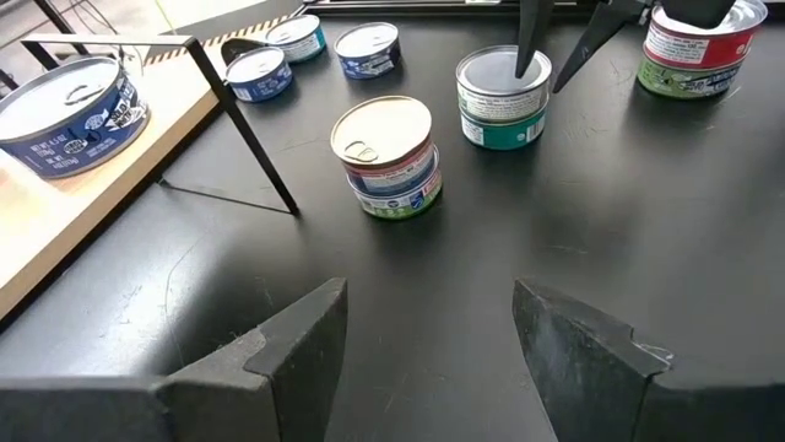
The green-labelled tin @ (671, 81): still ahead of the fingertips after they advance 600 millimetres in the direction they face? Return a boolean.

False

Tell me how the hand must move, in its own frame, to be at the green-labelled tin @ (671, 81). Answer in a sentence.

In the end effector's own frame, reaching the green-labelled tin @ (671, 81) takes a move of 25.1 centimetres right, 5.6 centimetres up and 30.2 centimetres forward.

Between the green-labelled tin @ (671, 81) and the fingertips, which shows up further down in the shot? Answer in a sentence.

The fingertips are further down in the shot.

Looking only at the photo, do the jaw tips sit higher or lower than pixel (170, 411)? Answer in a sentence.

In the photo, the jaw tips appear higher than pixel (170, 411).

